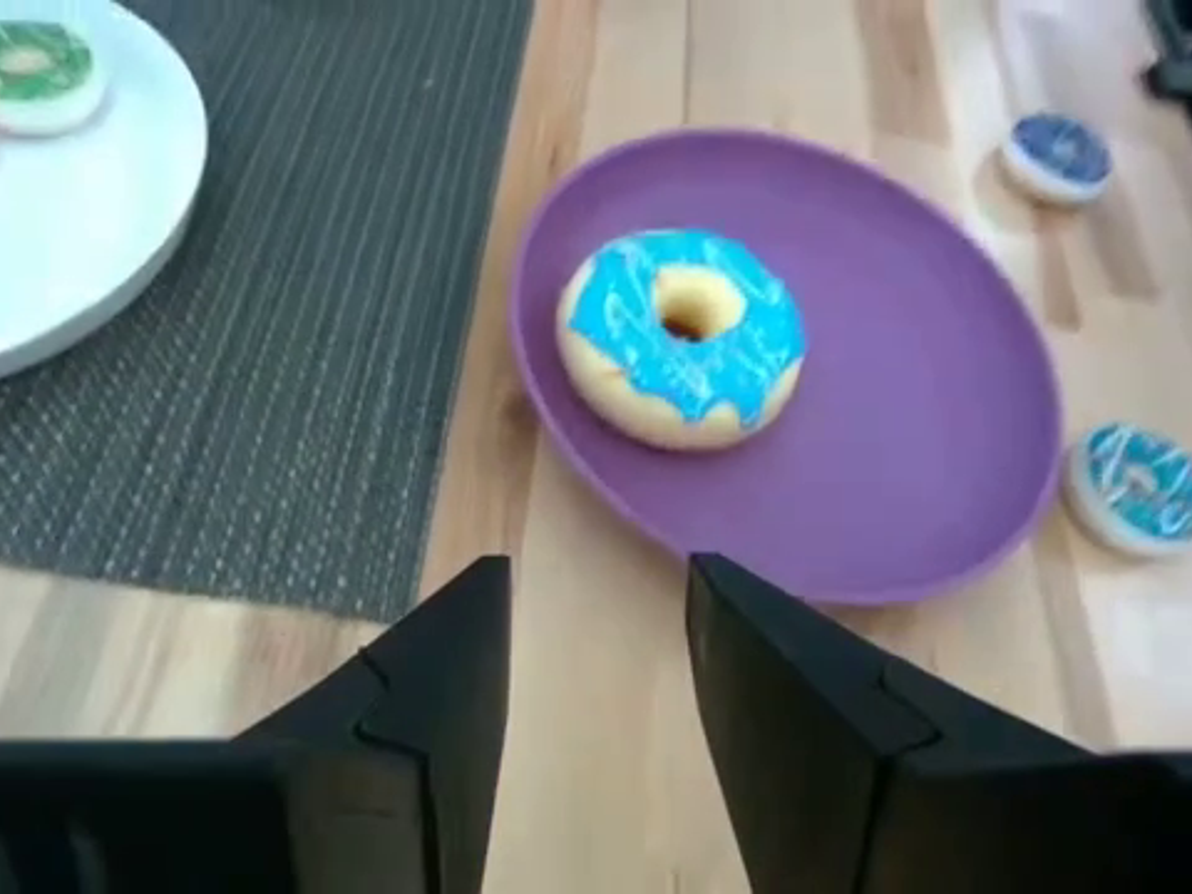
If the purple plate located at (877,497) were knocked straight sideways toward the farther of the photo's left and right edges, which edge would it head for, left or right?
left
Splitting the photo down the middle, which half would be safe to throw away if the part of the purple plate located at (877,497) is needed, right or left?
left
